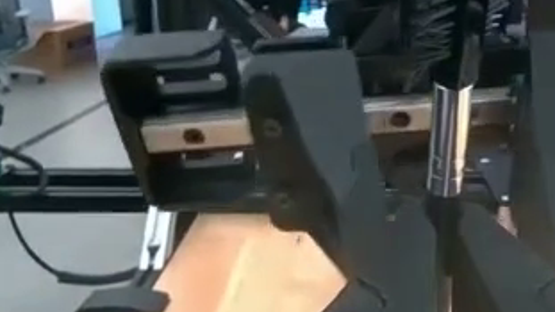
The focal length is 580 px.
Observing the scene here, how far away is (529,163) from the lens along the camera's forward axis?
12.9 centimetres

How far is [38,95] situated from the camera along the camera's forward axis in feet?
14.411

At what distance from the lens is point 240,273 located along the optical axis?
19.45 inches

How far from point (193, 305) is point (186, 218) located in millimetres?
135

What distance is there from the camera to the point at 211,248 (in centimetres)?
53.7

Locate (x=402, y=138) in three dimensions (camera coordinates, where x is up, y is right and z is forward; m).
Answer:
(0.005, 0.038, 0.170)

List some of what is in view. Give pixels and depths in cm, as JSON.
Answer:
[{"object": "brush", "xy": [450, 141], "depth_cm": 11.6}]

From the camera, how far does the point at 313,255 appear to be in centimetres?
51.2

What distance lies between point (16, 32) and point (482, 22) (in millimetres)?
4767

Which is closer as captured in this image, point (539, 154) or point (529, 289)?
point (529, 289)

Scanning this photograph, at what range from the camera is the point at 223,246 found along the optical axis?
0.539m

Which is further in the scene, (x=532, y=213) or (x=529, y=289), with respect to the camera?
(x=532, y=213)

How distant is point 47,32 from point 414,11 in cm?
499.9

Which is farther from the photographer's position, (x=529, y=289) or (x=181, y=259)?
(x=181, y=259)

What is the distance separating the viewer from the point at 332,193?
0.429 feet

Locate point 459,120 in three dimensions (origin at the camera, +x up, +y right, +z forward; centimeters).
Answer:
(0.7, 3.8, 11.6)

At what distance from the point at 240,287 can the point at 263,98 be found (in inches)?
13.58

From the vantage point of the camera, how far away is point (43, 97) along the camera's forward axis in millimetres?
4390
